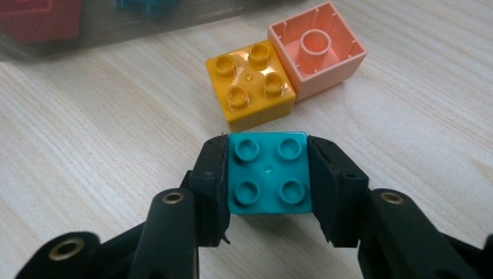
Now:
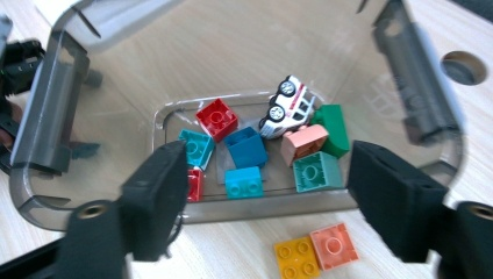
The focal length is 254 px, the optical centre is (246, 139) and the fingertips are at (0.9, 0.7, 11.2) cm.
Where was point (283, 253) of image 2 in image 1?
[221, 68]
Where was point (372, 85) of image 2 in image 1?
out of view
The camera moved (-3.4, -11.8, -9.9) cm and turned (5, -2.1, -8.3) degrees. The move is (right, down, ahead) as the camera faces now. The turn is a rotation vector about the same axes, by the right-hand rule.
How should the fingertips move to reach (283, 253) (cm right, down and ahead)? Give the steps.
Same point in image 1: (221, 68)
Lens distortion: small
Without the rotation = (221, 68) rotated by (-5, 2.1, 8.3) degrees = (239, 89)
Shift in y = 89 - 253 = -164 px
Pixels from centre = 89 - 139 = -50 px
Depth = (focal length × move down - pixels from centre × move ahead) / shift = (254 × (-11.8) - (-50) × (-9.9)) / (-164) = (-2997.2 - 495) / (-164) = -3492.2 / (-164) = 21.3 cm
Right of the camera = (x - centre x) × depth / focal length = (283 - 246) × 21.3 / 254 = 3.1 cm
Down from the camera = (y - centre y) × depth / focal length = (253 - 139) × 21.3 / 254 = 9.6 cm
From the fingertips = (right, down, depth) - fingertips = (3.1, 9.6, 21.3) - (0.9, 0.7, 11.2) = (2.2, 8.9, 10.1) cm
Would the fingertips close on that exact spot? no
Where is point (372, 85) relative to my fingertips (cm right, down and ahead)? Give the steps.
Same point in image 1: out of view, so can't triangulate
Depth by eye ≈ 19.5 cm
Right of the camera = (x - centre x) × depth / focal length = (372 - 246) × 19.5 / 254 = 9.7 cm
Down from the camera = (y - centre y) × depth / focal length = (85 - 139) × 19.5 / 254 = -4.1 cm
From the fingertips = (right, down, depth) - fingertips = (9.7, -4.1, 19.5) - (0.9, 0.7, 11.2) = (8.8, -4.8, 8.3) cm
Would the fingertips close on that exact spot? no
